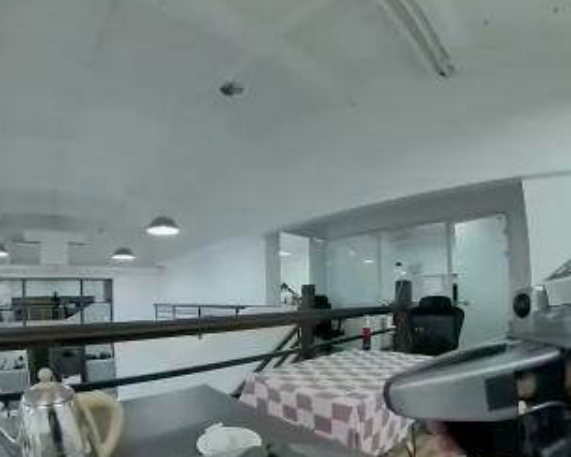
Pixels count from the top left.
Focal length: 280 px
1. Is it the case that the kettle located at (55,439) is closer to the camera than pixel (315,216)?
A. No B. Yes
B.
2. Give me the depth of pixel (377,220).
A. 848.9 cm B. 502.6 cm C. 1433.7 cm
B.
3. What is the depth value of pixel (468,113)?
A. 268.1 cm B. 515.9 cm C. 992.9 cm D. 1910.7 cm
A.
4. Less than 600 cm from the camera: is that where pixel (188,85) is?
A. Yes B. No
A.
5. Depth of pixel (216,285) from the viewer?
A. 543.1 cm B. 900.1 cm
A.
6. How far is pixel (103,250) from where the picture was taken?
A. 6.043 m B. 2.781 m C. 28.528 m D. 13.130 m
A.
